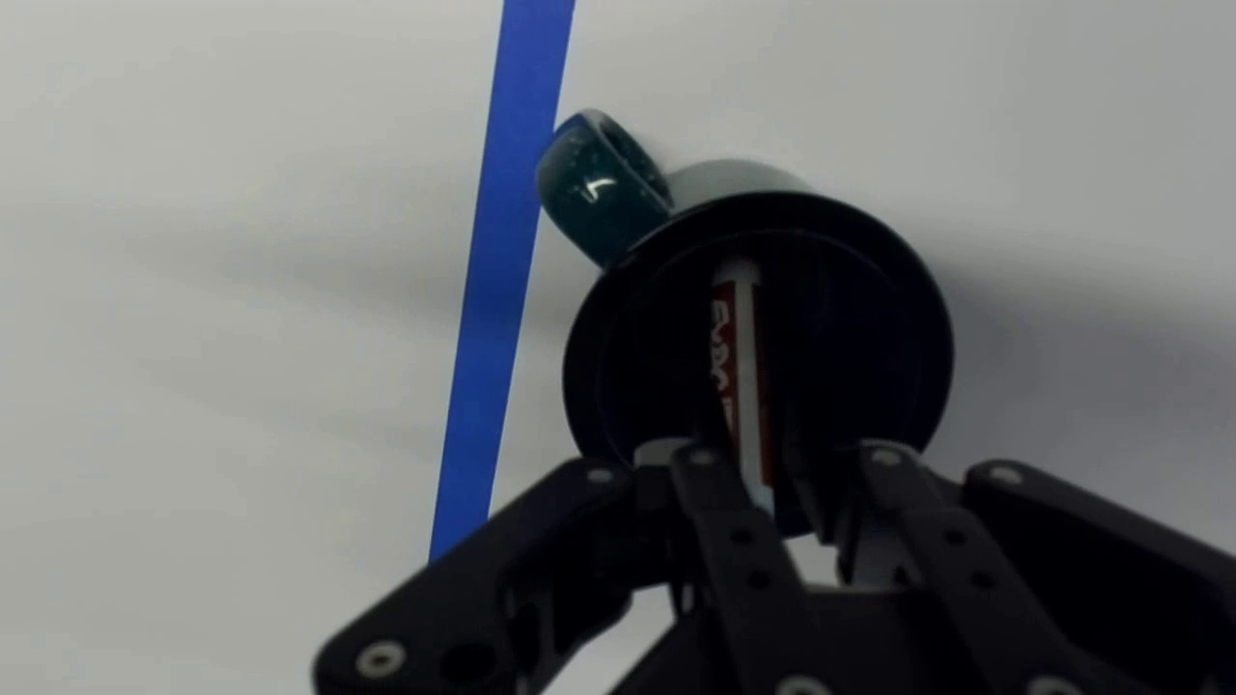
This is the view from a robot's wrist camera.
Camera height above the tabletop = 262 millimeters.
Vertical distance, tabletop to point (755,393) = 83 millimeters.
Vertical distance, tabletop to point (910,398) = 91 millimeters.
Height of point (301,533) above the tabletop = 0 millimeters.
